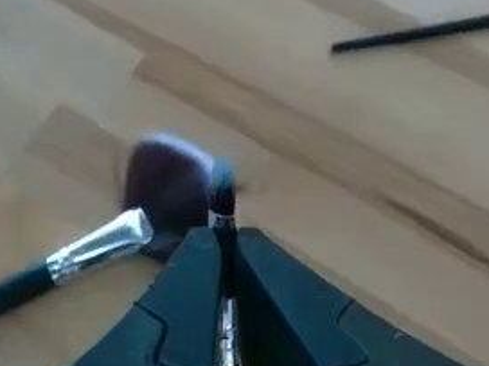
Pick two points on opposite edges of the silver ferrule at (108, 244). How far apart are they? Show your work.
Actual size ≈ 4.6 cm
Edges: (53, 277), (149, 221)
Size in the image = √((149 − 53)² + (277 − 221)²) = 111 px
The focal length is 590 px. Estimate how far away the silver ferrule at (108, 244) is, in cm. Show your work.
Distance from the camera = focal length × actual size ÷ size in the image = 590 × 4.6 ÷ 111 = 24.5 cm
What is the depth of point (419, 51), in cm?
28.0
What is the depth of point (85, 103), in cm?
27.9
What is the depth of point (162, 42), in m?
0.289
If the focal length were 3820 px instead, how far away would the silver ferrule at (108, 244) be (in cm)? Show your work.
Distance from the camera = focal length × actual size ÷ size in the image = 3820 × 4.6 ÷ 111 = 158.3 cm
